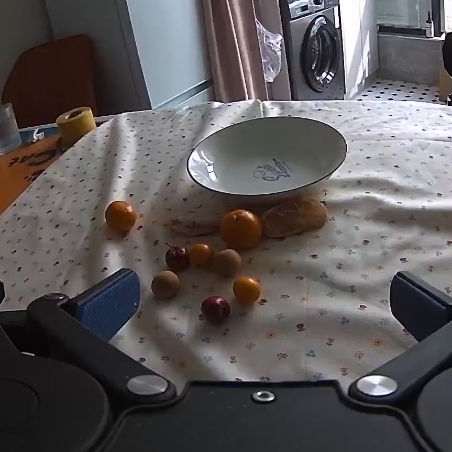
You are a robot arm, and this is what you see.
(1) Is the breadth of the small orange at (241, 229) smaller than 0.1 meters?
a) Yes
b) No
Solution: a
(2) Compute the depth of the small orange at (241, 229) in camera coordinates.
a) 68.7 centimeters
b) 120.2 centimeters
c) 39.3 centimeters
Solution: c
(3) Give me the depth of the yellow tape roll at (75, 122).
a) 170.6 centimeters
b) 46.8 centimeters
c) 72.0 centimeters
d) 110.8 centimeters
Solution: c
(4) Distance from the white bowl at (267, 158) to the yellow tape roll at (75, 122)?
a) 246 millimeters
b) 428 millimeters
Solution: b
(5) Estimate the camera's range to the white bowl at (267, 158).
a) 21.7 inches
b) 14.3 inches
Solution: a
